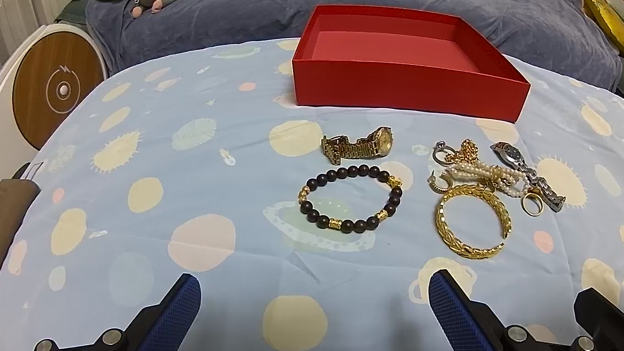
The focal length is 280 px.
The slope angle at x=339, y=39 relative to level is 2°.
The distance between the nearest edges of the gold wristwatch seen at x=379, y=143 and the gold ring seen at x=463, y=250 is 56 millimetres.
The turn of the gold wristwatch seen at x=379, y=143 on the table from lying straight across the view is 0°.
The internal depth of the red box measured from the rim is 47 millimetres.
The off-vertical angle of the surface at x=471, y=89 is 0°.
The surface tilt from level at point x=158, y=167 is 0°.
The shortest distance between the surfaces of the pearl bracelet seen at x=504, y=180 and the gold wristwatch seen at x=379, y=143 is 48 millimetres.
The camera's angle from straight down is 44°.
